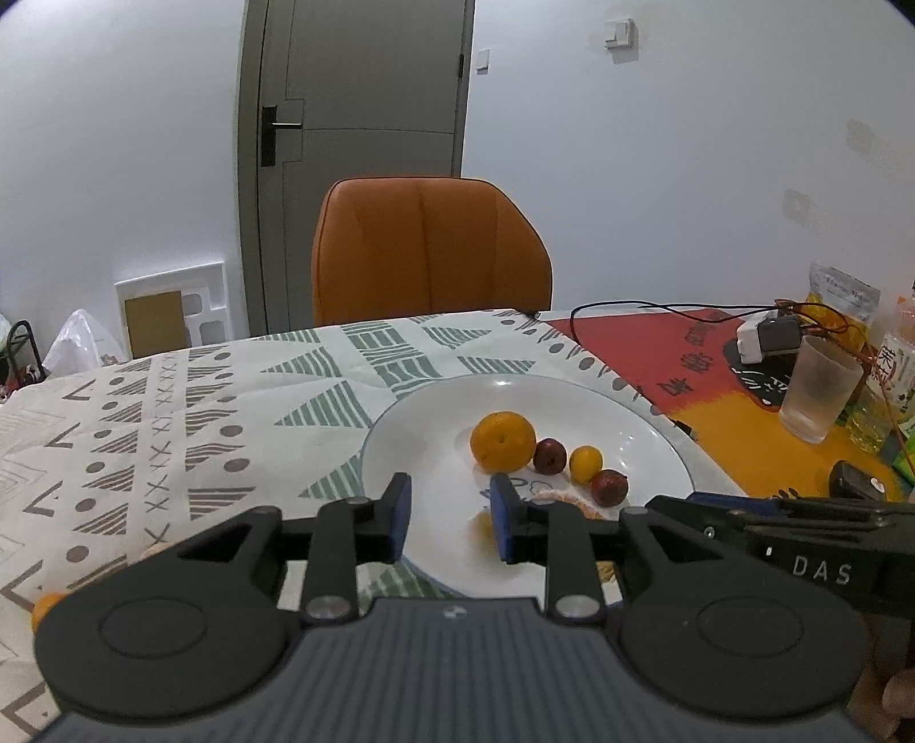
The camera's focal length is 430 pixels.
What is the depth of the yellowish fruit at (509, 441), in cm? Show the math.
True size ≈ 4.4 cm
Opposite edges: (469, 443), (536, 440)
Size in pixels = sqrt((536 - 469)^2 + (443 - 440)^2) = 67 px
Distance = focal length * true size / size in pixels = 430 * 4.4 / 67 = 28.2 cm
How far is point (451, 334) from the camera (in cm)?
48.5
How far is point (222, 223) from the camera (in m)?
1.335
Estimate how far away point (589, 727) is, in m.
0.036
